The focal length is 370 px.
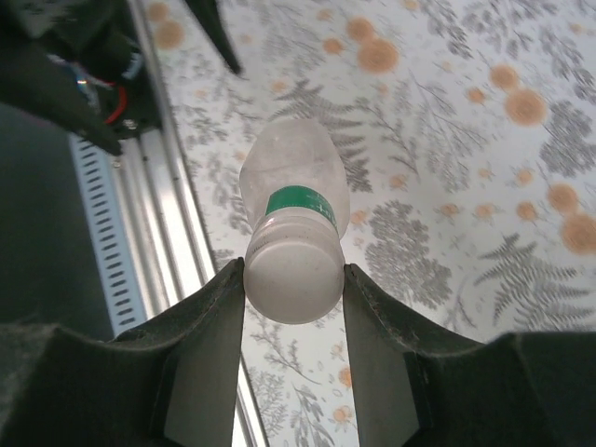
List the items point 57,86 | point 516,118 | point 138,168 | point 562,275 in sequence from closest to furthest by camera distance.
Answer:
point 57,86 < point 562,275 < point 516,118 < point 138,168

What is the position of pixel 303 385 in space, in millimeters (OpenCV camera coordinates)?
(3, 168, 375)

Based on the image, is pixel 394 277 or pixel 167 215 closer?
pixel 394 277

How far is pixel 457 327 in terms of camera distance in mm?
368

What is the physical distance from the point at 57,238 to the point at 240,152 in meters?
0.245

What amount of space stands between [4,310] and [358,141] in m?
0.459

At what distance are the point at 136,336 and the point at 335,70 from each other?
420 mm

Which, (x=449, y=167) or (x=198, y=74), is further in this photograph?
(x=198, y=74)

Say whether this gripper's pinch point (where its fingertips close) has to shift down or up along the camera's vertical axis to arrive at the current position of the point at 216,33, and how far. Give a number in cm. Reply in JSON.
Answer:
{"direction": "up", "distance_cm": 12.4}

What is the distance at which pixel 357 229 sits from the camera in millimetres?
397

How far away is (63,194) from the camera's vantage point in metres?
0.446

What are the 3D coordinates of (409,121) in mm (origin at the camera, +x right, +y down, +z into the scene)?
(123, -113, 411)

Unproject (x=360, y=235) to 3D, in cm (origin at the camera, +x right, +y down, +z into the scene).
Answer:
(6.6, 1.4, 39.5)

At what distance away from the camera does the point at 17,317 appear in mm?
424

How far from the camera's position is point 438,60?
420 millimetres

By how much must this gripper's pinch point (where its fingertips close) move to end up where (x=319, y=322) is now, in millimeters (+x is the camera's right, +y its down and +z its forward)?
(23, 86, 235)

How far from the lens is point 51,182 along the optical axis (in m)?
0.450

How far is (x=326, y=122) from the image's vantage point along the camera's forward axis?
0.423 m

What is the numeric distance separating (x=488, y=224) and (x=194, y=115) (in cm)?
35.7

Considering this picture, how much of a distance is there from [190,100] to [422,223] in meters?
0.311

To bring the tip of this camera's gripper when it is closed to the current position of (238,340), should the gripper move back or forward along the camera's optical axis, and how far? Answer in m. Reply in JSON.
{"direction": "back", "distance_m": 0.039}

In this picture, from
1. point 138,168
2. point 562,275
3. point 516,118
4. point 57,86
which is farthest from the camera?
point 138,168

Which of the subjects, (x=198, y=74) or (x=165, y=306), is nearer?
(x=165, y=306)

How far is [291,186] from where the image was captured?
179mm

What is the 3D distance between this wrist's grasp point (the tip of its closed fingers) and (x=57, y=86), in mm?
152

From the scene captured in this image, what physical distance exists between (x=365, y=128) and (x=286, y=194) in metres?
0.275

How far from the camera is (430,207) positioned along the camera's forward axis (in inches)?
15.43
